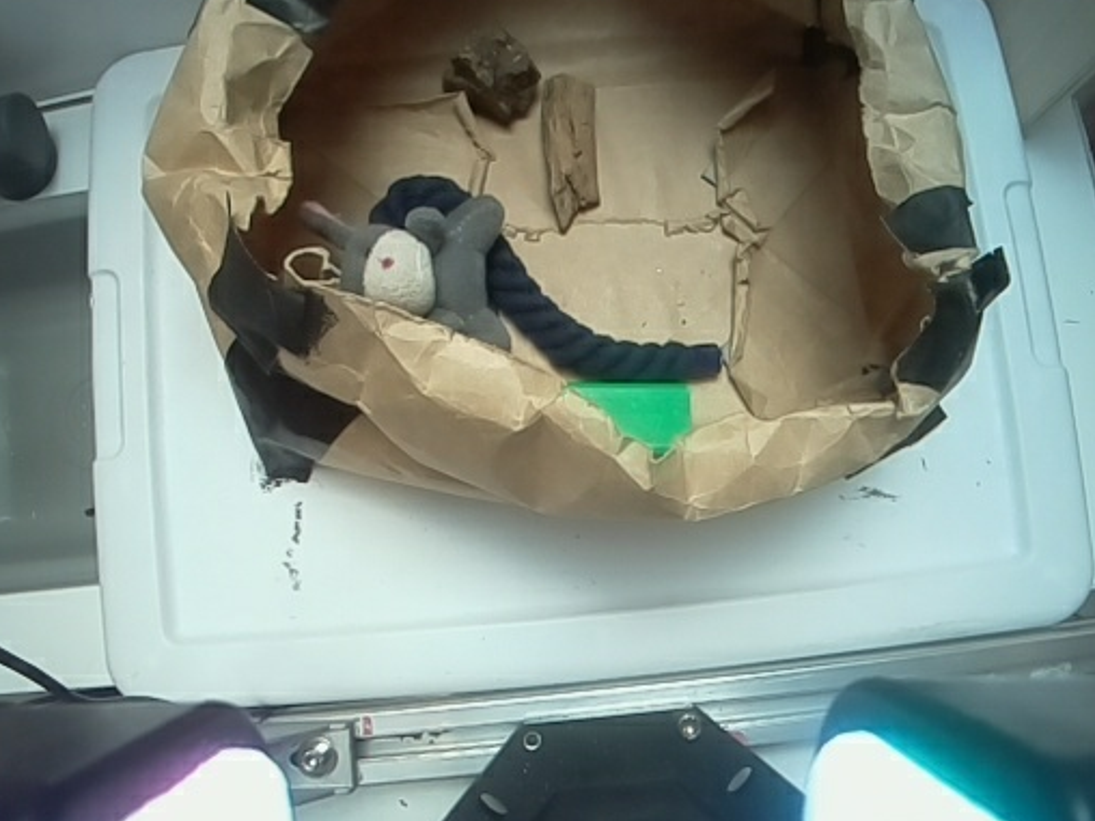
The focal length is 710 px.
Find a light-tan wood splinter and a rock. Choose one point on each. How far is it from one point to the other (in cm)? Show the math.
Light-tan wood splinter: pixel (570, 98), depth ≈ 29.8 cm
Rock: pixel (492, 70), depth ≈ 28.7 cm
Offset in the image plane ≈ 3.3 cm
Depth offset = 29.8 − 28.7 = 1.1 cm
Total distance = √(offset in the image plane² + depth offset²) = √(3.3² + 1.1²) = 3.5 cm
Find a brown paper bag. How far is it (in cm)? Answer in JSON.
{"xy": [781, 220], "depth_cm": 29.8}
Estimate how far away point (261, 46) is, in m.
0.209
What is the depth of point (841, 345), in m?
0.292
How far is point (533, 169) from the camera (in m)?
0.304
